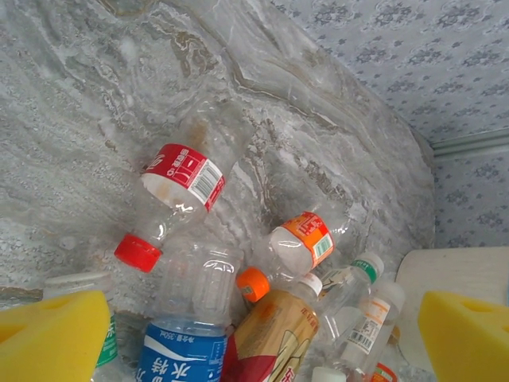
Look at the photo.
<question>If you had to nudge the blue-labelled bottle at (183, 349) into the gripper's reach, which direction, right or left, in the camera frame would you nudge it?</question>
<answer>Right.</answer>
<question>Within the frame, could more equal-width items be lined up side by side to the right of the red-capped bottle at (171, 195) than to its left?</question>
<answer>Yes.</answer>
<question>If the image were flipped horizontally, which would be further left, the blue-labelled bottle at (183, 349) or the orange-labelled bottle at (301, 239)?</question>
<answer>The orange-labelled bottle.</answer>
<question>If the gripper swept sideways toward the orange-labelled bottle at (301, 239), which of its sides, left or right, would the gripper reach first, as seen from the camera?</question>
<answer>Left.</answer>
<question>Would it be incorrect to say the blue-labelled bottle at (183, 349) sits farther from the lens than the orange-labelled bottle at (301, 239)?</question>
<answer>Yes.</answer>
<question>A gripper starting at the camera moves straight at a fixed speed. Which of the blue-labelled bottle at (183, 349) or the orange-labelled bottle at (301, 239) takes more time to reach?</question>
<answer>The orange-labelled bottle.</answer>
